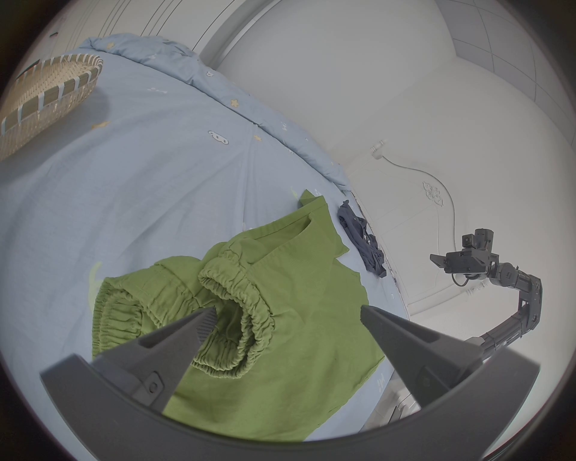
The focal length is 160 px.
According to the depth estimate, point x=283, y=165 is 48.8cm from the camera.
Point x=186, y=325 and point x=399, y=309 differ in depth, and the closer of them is point x=186, y=325.
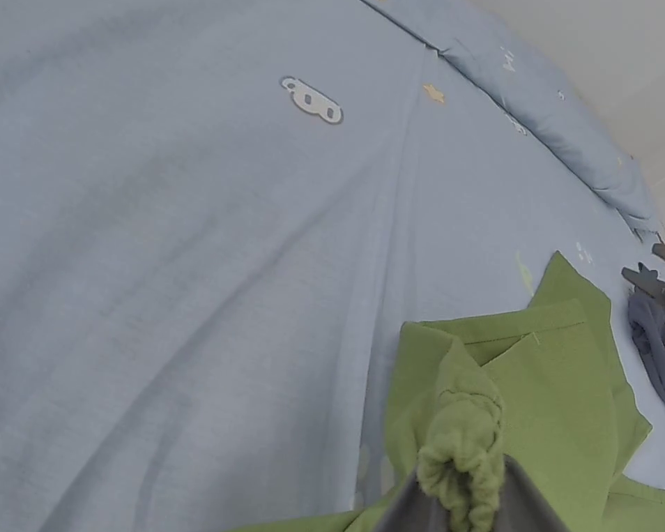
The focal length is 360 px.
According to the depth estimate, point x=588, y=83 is 128.8cm from the camera.
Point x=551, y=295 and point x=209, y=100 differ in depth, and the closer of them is point x=209, y=100.
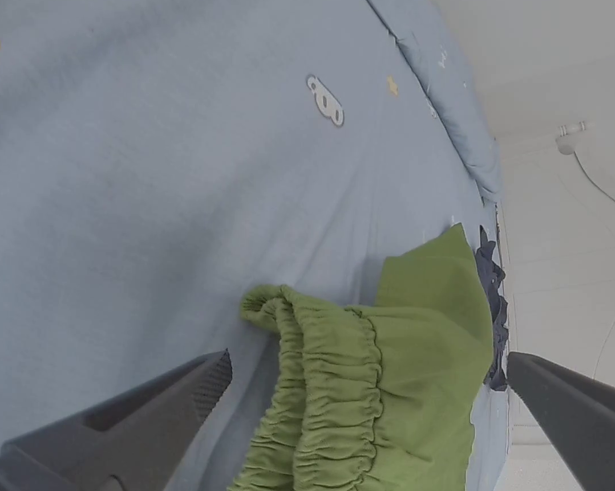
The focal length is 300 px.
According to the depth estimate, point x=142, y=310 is 11.4cm from the camera.
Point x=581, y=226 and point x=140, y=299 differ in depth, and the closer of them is point x=140, y=299.
